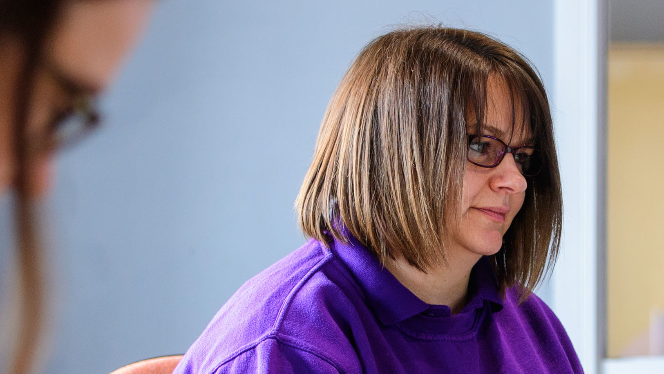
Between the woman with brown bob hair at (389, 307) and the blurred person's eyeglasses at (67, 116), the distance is 3 feet.
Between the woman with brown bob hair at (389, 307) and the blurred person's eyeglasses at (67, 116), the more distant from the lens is the woman with brown bob hair.
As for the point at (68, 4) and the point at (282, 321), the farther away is the point at (282, 321).
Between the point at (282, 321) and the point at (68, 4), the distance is 3 feet.
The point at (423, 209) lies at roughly 6 feet from the camera.
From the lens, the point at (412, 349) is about 6 feet away.
